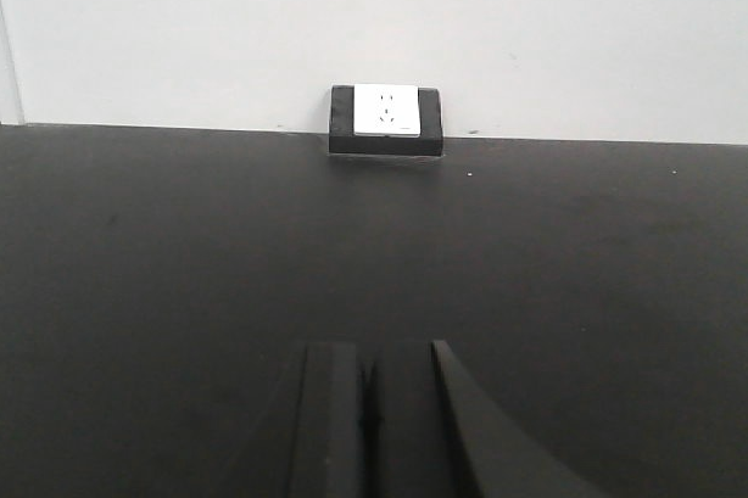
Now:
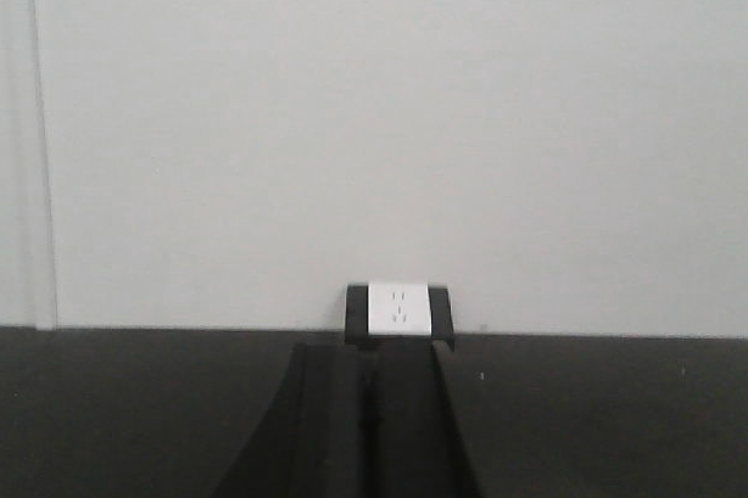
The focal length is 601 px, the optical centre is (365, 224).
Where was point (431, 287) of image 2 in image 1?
[421, 90]
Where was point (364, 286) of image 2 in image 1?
[350, 87]
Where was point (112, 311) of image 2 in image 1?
[80, 107]
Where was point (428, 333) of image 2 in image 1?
[416, 135]
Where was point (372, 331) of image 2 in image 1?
[357, 132]
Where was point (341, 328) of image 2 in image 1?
[325, 130]
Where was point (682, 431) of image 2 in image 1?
[667, 226]
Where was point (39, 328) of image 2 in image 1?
[4, 122]
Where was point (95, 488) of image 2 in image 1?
[73, 266]
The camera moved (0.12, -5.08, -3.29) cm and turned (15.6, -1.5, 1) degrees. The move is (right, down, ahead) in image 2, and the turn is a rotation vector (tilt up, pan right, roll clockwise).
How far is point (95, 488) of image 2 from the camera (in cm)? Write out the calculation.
In image 1: (73, 266)
Lens distortion: small
Corrected for the turn = (73, 266) rotated by (-15.6, 1.5, -1) degrees = (78, 442)
Parallax in y = 442 - 488 = -46 px
Pixels from centre = 442 - 224 = 218 px
Depth = (focal length · move down - pixels from centre · move ahead) / parallax = (601 · (-5.08) - 218 · (-3.29)) / (-46) = (-3053.08 - (-717.22)) / (-46) = -2335.86 / (-46) = 50.8 cm
